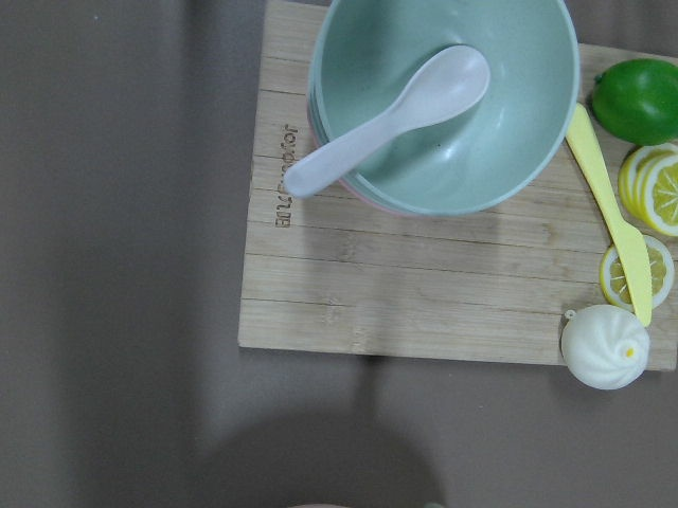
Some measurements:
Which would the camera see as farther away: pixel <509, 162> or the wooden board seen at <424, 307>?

the wooden board seen at <424, 307>

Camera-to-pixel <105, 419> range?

~33.4 centimetres

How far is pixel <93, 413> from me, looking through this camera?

~33.4 centimetres

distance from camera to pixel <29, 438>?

~32.9 centimetres

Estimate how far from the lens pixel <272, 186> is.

~33.7 centimetres

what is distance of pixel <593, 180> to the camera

~36.1 centimetres

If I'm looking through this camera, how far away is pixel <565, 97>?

~25.8 centimetres

